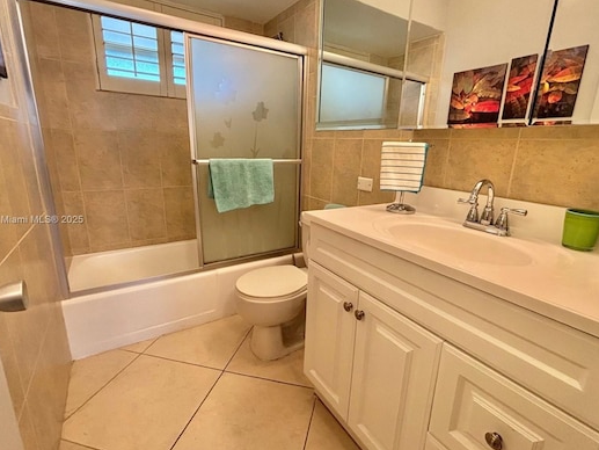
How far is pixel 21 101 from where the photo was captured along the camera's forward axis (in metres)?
1.29

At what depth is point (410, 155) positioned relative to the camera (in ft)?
4.04

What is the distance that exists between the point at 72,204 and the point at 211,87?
1347mm

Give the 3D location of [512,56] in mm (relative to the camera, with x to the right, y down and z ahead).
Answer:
(773, -612, 1058)

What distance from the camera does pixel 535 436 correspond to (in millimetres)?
605

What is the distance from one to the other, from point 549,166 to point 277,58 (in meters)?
1.66

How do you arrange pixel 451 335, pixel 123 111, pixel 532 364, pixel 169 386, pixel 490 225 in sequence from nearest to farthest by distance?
pixel 532 364 < pixel 451 335 < pixel 490 225 < pixel 169 386 < pixel 123 111

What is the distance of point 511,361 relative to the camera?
0.63 m

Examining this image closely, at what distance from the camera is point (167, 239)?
2.57m

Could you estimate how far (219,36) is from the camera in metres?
1.71

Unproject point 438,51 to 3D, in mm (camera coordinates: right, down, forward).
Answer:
(622, -774, 1311)

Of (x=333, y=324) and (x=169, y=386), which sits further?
(x=169, y=386)

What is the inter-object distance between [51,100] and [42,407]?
1.88 meters

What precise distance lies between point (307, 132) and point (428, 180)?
3.43 feet

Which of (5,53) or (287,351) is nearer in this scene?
(5,53)

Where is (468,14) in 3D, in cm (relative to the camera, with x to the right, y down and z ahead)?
(69, -85, 118)

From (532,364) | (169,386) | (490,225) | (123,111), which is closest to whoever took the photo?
(532,364)

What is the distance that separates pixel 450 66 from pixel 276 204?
54.3 inches

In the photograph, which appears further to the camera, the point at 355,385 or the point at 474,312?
the point at 355,385

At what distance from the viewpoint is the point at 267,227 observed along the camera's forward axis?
2243 millimetres

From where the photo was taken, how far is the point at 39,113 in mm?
1691

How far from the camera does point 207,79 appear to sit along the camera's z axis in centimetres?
176

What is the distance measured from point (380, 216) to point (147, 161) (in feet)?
6.38
